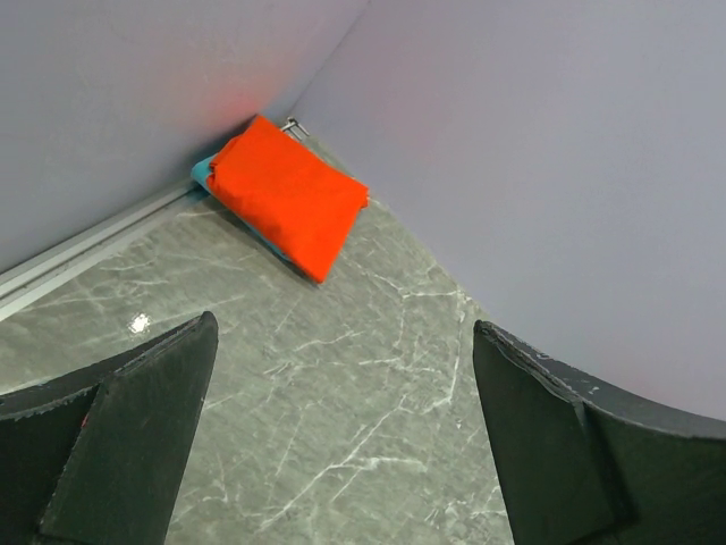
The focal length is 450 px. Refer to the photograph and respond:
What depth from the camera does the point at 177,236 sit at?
1.778 ft

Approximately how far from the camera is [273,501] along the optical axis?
0.454 metres

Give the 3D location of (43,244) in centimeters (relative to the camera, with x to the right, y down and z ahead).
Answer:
(-32.4, -3.1, 44.8)

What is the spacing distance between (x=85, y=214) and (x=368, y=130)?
49.4 cm

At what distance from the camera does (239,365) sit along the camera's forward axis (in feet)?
1.664

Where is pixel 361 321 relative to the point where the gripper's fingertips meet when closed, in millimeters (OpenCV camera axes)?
(6, 52, 515)

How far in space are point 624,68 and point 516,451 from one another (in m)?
0.686

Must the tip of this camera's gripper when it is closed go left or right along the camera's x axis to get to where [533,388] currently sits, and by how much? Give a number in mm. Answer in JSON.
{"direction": "right", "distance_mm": 44}

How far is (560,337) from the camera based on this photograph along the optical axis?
874 millimetres

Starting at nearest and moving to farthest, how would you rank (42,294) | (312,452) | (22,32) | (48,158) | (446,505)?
(22,32), (48,158), (42,294), (312,452), (446,505)

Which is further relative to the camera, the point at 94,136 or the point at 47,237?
the point at 47,237

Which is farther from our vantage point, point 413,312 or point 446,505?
point 413,312

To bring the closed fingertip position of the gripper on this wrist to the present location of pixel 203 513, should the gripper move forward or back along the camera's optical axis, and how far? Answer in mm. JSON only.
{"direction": "forward", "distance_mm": 259}

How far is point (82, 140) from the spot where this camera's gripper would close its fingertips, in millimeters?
343

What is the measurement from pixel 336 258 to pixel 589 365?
0.566m

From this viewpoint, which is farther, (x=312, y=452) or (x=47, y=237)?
(x=312, y=452)

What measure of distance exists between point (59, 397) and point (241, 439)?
1.381 feet

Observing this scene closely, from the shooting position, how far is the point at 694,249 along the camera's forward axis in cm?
69.5

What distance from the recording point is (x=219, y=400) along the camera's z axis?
1.548 feet

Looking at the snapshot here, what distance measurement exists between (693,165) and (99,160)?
765 mm

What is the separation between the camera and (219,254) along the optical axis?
0.568 metres

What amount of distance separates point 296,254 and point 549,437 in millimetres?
532

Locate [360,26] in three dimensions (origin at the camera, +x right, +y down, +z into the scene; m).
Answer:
(-0.002, -0.404, 0.717)

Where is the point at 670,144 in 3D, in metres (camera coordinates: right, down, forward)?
(0.448, -0.189, 0.635)

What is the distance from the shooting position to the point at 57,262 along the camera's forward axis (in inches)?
17.47

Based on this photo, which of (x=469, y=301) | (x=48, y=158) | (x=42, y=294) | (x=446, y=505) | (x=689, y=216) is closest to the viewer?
(x=48, y=158)

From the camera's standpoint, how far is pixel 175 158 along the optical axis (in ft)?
1.801
